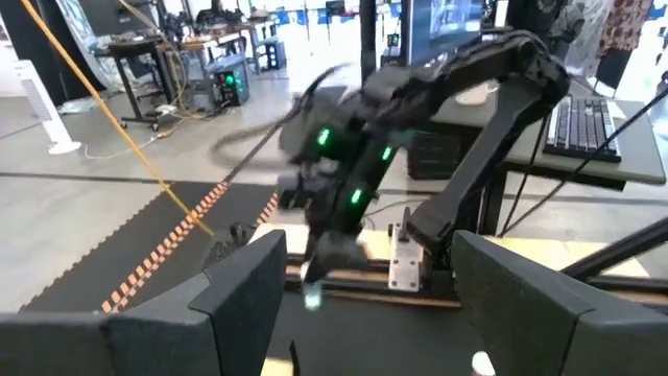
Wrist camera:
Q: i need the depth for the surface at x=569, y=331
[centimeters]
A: Approx. 5.9 cm
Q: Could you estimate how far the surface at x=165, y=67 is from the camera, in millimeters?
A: Approx. 4192 mm
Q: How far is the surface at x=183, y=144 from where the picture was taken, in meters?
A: Approx. 3.504 m
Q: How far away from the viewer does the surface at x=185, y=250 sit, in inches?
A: Approx. 79.3 in
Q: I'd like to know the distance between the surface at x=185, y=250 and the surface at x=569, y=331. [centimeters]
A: Approx. 219.7 cm
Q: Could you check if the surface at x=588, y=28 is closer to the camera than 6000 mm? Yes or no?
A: Yes
